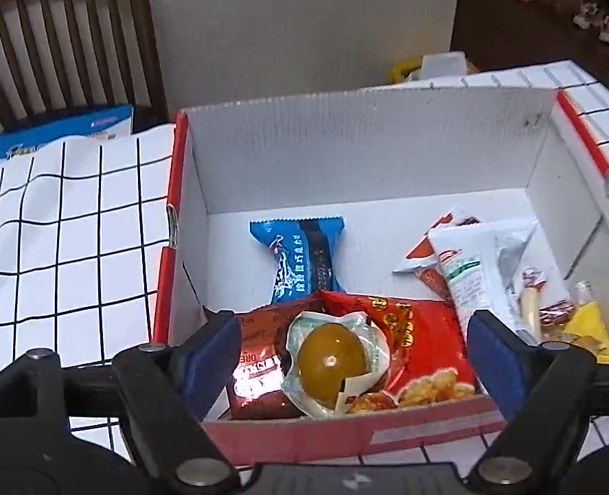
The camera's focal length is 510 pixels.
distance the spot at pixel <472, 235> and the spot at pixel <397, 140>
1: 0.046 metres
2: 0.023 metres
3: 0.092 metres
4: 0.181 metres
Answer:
3: 0.092 metres
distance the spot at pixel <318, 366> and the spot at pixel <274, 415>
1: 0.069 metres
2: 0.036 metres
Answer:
2: 0.036 metres
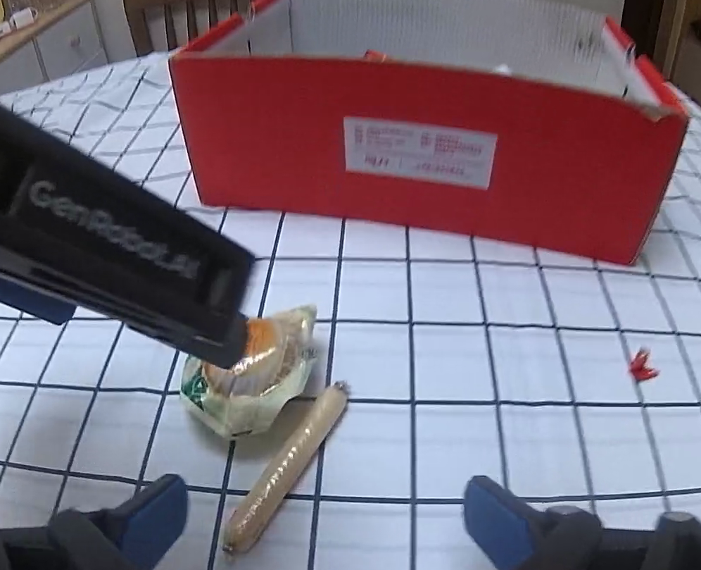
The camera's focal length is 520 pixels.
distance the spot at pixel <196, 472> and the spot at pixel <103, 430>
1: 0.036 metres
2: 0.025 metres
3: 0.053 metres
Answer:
3: 0.053 metres
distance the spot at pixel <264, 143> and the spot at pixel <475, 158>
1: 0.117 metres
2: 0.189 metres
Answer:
1: 0.117 metres
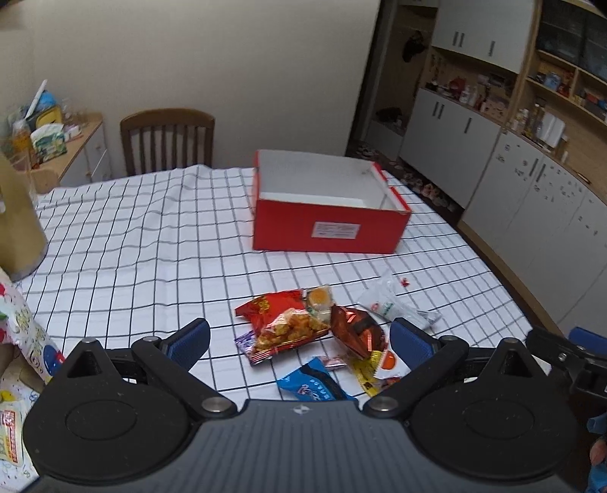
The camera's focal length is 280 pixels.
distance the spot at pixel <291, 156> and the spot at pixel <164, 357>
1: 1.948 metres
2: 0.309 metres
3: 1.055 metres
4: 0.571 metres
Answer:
4: 0.571 metres
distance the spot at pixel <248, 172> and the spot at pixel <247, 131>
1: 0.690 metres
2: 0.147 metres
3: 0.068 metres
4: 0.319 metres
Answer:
1: 0.690 metres
